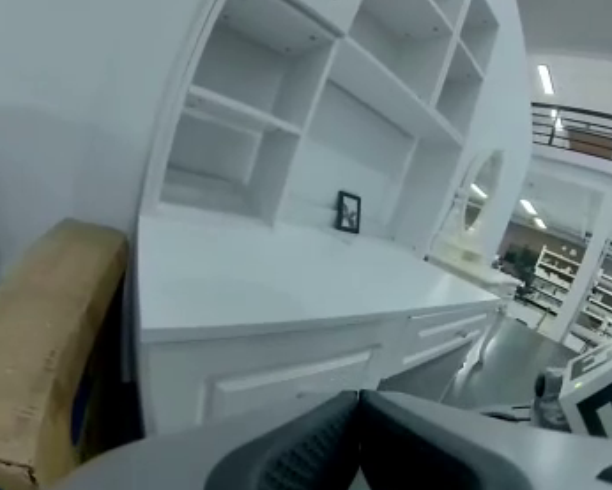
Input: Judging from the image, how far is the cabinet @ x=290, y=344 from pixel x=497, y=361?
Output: Estimated: 252.8 centimetres.
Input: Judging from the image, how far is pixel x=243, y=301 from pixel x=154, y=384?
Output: Estimated: 12.5 centimetres.
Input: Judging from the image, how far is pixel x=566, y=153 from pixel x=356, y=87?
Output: Estimated: 377.2 centimetres.
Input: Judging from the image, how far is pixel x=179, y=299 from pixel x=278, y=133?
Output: Estimated: 57.8 centimetres.
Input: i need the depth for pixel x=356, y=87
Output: Looks like 82.1 centimetres.
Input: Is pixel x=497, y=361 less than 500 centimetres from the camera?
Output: Yes.
